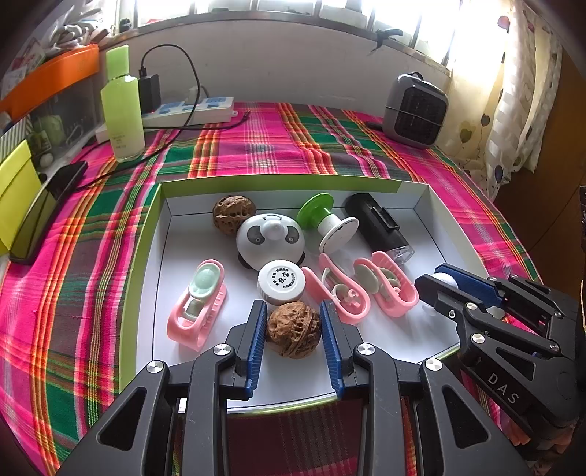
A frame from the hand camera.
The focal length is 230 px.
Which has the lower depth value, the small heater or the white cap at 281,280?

white cap

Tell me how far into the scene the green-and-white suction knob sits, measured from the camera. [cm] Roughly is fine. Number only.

15

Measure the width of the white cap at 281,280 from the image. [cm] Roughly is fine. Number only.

3

